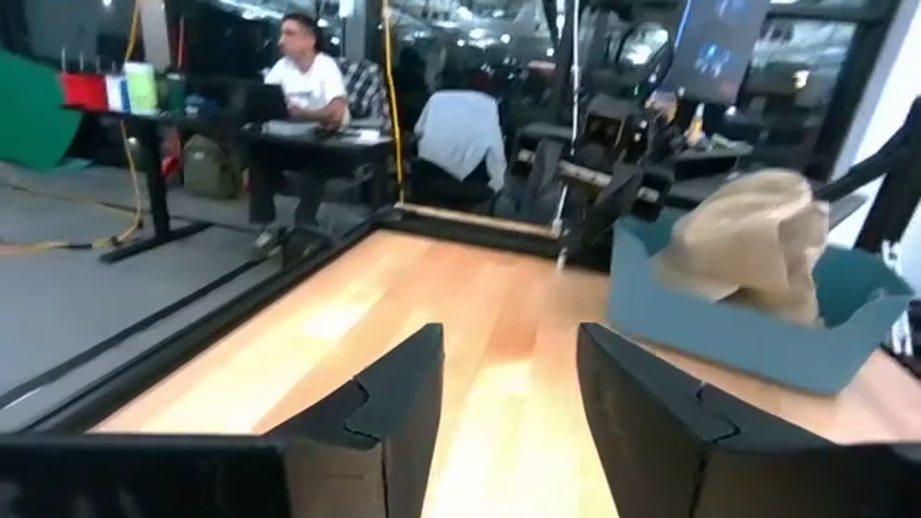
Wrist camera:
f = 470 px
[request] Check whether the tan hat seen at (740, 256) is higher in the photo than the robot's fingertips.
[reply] yes
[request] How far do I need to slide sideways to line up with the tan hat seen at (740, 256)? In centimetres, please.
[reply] right 26.4
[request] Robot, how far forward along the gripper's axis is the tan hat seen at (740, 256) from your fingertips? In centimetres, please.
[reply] 34.2
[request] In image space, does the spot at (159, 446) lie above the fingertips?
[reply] no
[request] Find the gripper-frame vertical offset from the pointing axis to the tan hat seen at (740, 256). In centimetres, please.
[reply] down 9.6
